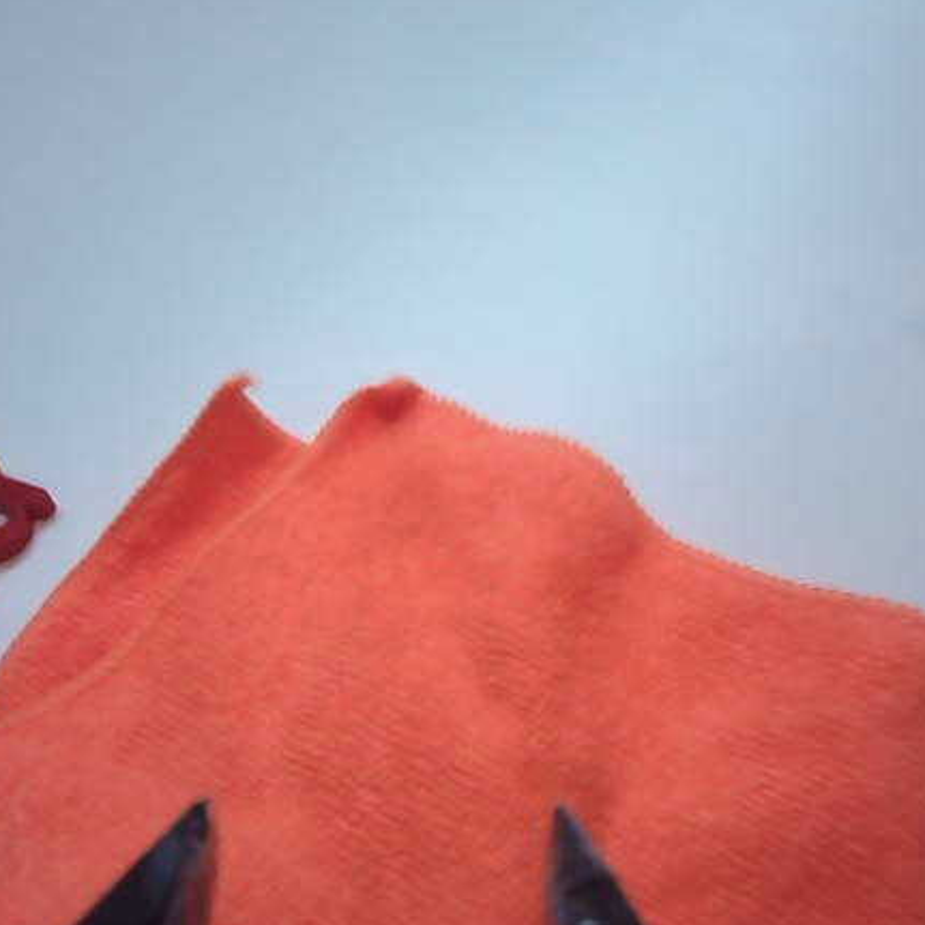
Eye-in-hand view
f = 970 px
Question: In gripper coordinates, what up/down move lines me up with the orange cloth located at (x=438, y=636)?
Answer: Move the gripper 4.8 cm down.

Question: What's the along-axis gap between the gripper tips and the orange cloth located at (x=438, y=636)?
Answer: 9.0 cm along the approach axis.

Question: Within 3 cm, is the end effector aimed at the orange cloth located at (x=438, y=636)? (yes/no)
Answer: No

